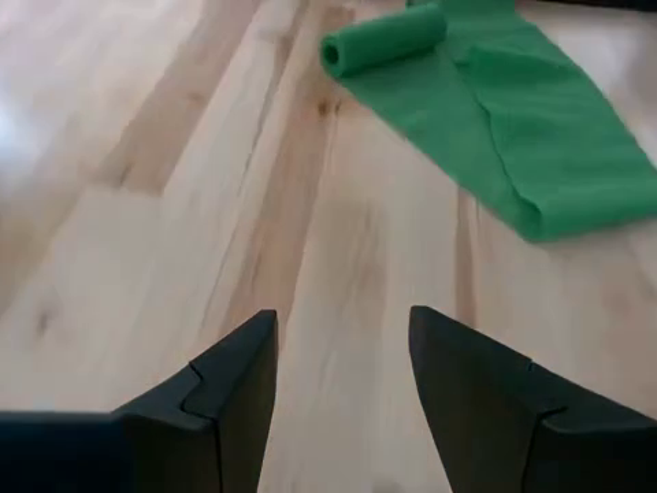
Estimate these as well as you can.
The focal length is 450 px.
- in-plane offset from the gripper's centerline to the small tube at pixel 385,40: right 5.3 cm, then up 8.9 cm
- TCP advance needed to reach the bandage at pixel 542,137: 20.4 cm
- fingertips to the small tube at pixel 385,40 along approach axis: 26.3 cm
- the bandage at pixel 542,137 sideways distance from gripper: right 15.1 cm
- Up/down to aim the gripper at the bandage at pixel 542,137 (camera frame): up
